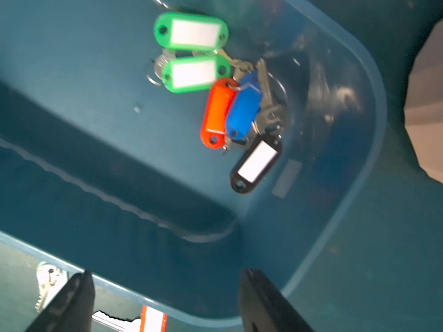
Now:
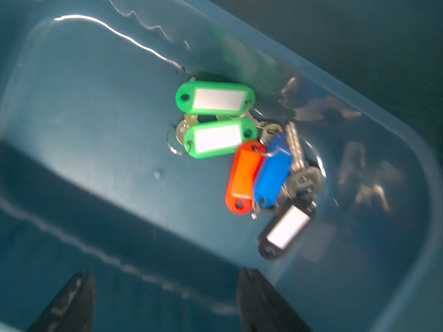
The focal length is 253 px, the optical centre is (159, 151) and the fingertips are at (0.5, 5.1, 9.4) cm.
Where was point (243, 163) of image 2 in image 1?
[216, 99]
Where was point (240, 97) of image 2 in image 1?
[214, 32]
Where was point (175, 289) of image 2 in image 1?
[151, 218]
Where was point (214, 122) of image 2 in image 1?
[190, 57]
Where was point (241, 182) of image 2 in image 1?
[215, 118]
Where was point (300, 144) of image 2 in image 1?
[270, 82]
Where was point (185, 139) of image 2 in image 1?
[163, 74]
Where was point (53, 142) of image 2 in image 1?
[33, 74]
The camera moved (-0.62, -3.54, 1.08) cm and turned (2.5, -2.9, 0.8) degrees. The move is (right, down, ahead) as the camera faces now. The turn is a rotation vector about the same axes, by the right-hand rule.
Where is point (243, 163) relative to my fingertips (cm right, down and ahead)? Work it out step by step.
In image 1: (216, 99)
Lens distortion: small
With the camera's turn undone = (216, 99) rotated by (-2.5, 2.9, -0.8) degrees = (228, 109)
Disparity in y = 109 − 163 = -54 px
Pixels from centre = 109 − 151 = -42 px
Depth = (focal length × move down − pixels from centre × move ahead) ÷ disparity = (253 × (-3.54) − (-42) × 1.08) ÷ (-54) = (-895.62 − (-45.36)) ÷ (-54) = -850.26 ÷ (-54) = 15.7 cm
Right of the camera = (x − centre x) × depth ÷ focal length = (243 − 159) × 15.7 ÷ 253 = 5.2 cm
Down from the camera = (y − centre y) × depth ÷ focal length = (163 − 151) × 15.7 ÷ 253 = 0.7 cm
Offset = (right, down, depth) − fingertips = (5.2, 0.7, 15.7) − (0.5, 5.1, 9.4) = (4.7, -4.4, 6.3) cm
If I closed now, would that point be between the fingertips? no
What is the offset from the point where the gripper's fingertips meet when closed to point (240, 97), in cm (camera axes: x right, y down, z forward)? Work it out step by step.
In image 1: (214, 32)
Lens distortion: small, but non-square pixels can throw off triangulation
Estimated depth ≈ 15.5 cm
Right of the camera ≈ 5.0 cm
Down from the camera ≈ -3.1 cm
Offset = (right, down, depth) − fingertips = (5.0, -3.1, 15.5) − (0.5, 5.1, 9.4) = (4.5, -8.2, 6.1) cm
If I closed now, would that point be between the fingertips? no
